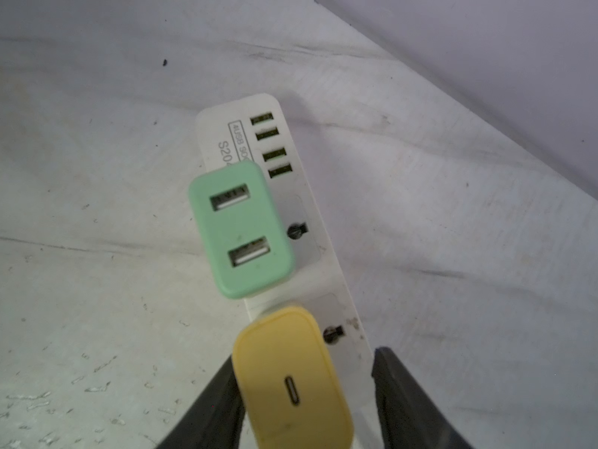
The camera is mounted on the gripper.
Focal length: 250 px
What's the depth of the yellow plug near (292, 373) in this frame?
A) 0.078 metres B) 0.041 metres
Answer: A
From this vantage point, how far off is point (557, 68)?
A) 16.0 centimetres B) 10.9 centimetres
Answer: A
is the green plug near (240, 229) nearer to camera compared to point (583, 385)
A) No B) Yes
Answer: B
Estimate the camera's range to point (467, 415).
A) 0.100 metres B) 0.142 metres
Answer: B
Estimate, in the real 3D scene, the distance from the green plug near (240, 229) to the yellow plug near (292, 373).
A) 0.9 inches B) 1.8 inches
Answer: B
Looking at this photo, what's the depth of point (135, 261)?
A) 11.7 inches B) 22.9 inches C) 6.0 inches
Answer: C
